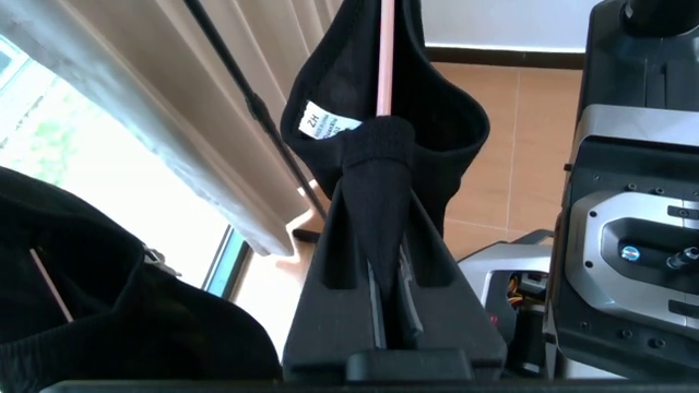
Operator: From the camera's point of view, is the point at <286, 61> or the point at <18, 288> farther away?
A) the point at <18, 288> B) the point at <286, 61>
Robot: B
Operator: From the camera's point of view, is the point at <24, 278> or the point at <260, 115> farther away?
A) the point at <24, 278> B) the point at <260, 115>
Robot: B
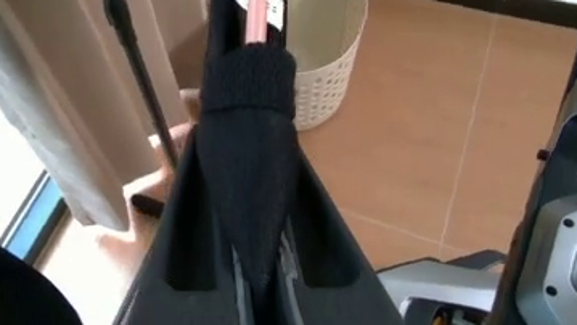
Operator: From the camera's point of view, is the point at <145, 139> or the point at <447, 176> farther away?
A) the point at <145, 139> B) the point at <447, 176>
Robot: B
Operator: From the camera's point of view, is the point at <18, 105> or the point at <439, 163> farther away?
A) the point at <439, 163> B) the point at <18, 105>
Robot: A
